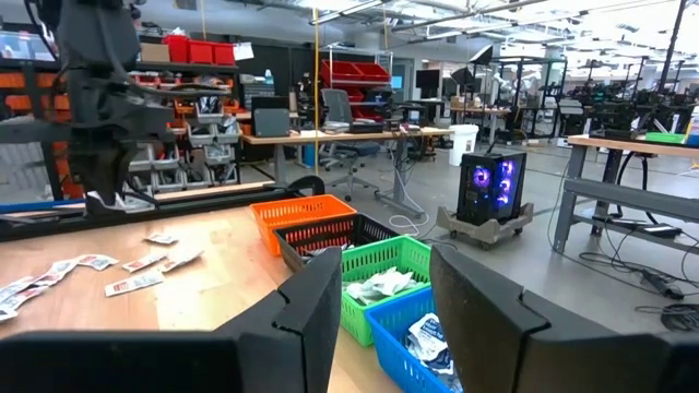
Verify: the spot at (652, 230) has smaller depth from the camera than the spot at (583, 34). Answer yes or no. Yes
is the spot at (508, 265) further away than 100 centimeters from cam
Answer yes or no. Yes
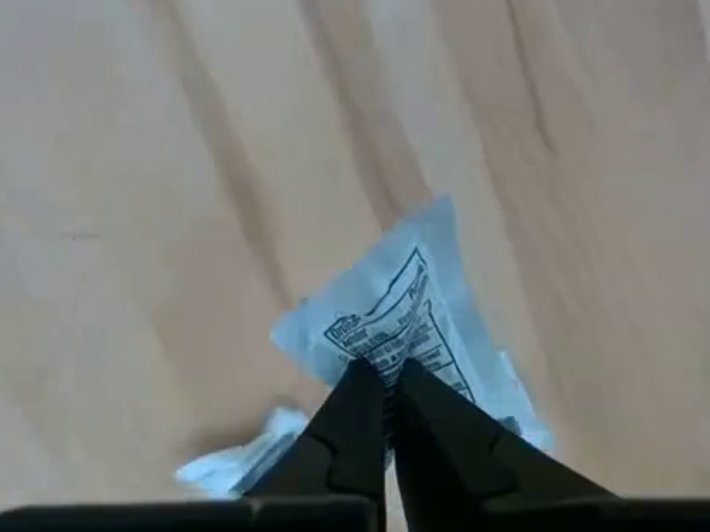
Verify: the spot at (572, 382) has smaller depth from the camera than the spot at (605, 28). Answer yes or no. No
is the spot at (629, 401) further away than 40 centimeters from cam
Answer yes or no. No
